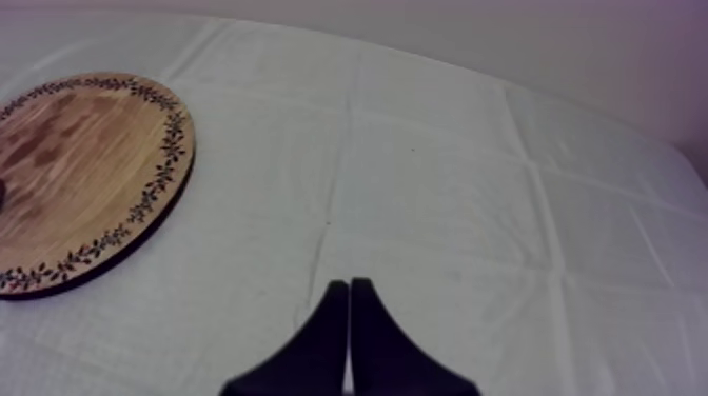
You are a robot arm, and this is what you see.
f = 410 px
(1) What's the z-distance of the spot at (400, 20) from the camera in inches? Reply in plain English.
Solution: 22.5 inches from the camera.
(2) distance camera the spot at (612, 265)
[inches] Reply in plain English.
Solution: Roughly 15.2 inches.
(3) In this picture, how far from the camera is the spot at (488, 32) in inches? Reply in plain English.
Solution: Its depth is about 22.4 inches.
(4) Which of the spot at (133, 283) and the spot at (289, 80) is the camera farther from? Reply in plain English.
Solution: My answer is the spot at (289, 80).
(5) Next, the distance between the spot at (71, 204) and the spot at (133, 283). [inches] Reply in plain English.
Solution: Looks like 4.1 inches.
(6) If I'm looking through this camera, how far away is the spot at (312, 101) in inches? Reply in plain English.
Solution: About 18.1 inches from the camera.
